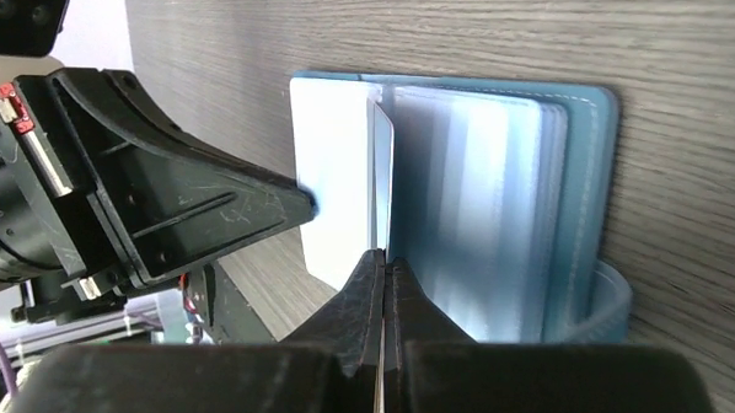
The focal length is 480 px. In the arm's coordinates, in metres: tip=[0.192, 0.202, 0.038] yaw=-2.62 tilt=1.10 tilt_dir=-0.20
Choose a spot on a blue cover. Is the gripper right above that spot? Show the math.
Blue cover: at (593, 110)
Spot straight below the gripper: (432, 251)
Offset right in the image ≈ 0.052 m
Offset up in the image ≈ 0.048 m
Image right, in the arm's axes = (cos(yaw), sin(yaw)) = (cos(-2.62), sin(-2.62)) = (-0.867, -0.498)
Image up, in the arm's axes = (-sin(yaw), cos(yaw)) = (0.498, -0.867)
Move = offset right × image right + offset up × image up = 0.052 × (-0.867, -0.498) + 0.048 × (0.498, -0.867) = (-0.021, -0.068) m
Goal = tip + move = (0.192, 0.202) + (-0.021, -0.068) = (0.171, 0.134) m
Length of the move = √((-0.021)² + (-0.068)²) = 0.071 m
Lined up (within 0.02 m)? 0.071 ≥ 0.02, so no
